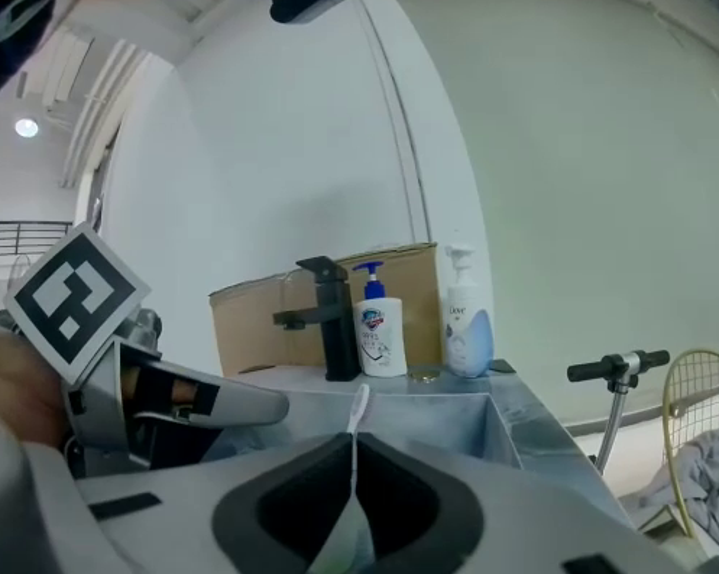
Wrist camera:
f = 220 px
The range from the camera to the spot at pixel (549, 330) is 339 mm.
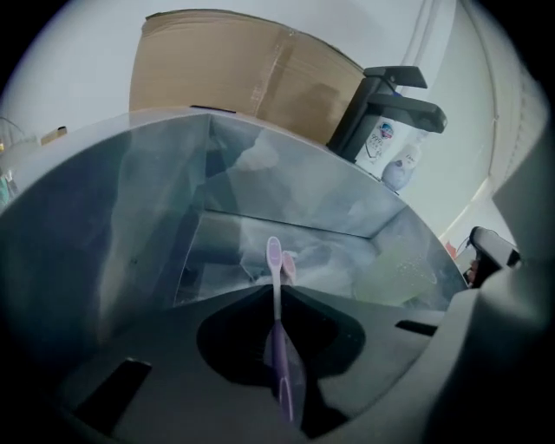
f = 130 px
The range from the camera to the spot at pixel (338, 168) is 162 mm.
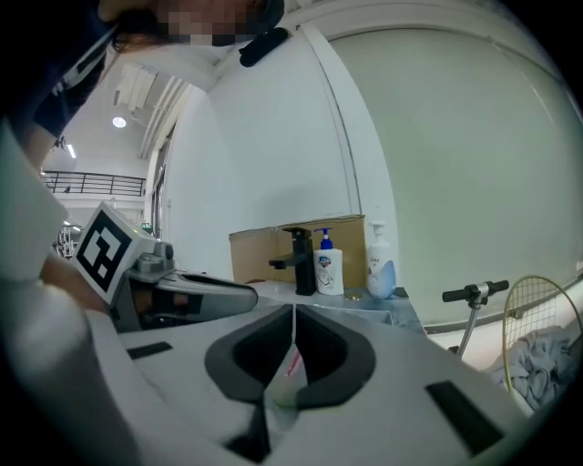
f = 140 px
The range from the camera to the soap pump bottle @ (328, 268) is 319 mm.
